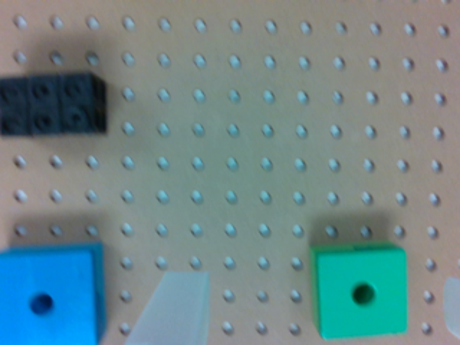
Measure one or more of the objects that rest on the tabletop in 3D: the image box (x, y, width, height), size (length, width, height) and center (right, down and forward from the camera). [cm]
1. black toy brick: [59, 73, 47, 61], [3.6, 2.2, 4.2], [-9.6, -4.5, 29.7] cm
2. green cube: [310, 243, 98, 96], [6.2, 6.0, 3.2], [8.8, 8.1, 31.7] cm

